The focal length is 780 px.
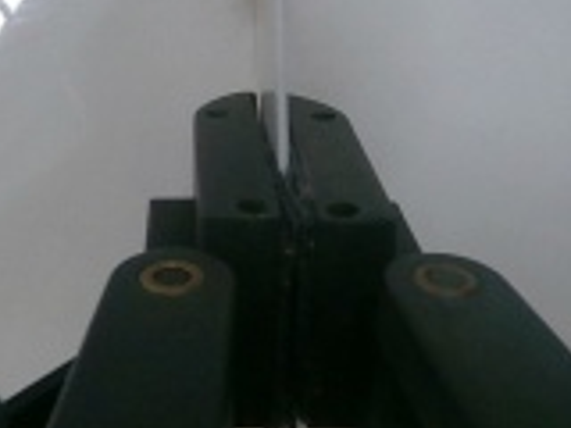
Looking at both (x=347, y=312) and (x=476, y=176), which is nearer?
(x=347, y=312)

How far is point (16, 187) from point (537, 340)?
0.127m

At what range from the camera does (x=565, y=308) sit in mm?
176

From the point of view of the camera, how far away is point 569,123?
17.2 cm

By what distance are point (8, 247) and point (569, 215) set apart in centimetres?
12.3

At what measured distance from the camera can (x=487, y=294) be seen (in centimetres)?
7.9

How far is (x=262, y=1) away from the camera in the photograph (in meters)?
0.168

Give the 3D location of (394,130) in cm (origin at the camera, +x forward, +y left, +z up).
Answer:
(17.0, -2.3, 1.8)

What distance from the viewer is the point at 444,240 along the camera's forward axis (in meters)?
0.173

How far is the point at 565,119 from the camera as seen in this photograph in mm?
171

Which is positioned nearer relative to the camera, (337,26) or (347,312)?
(347,312)

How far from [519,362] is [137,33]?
4.79 inches

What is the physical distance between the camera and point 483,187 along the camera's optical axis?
0.565 ft

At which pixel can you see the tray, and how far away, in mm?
(569, 12), 169 mm

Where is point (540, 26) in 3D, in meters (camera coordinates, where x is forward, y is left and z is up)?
(0.169, -0.054, 0.040)

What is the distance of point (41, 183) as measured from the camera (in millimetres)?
168
